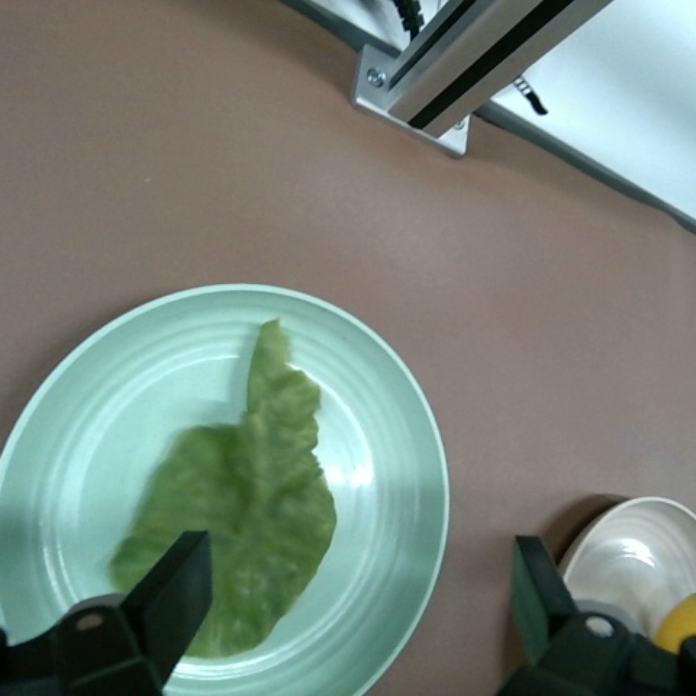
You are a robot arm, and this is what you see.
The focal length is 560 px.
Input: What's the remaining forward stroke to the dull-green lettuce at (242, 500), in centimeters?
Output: 8.6 cm.
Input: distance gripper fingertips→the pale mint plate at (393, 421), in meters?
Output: 0.132 m.
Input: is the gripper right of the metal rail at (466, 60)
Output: No.
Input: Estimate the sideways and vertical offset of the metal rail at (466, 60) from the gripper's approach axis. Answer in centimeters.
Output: Right by 4.5 cm, up by 19.9 cm.
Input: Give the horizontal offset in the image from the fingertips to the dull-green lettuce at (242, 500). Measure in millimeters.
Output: Left by 59 mm.
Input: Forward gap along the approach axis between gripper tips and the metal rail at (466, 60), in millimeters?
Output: 134 mm.
